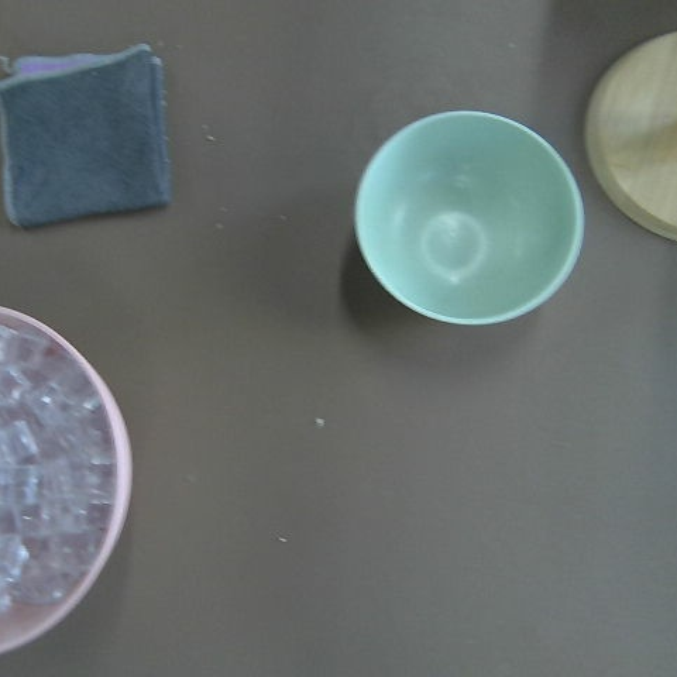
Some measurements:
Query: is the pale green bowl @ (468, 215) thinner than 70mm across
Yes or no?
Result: no
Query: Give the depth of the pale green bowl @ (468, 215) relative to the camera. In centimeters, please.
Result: 43.0cm
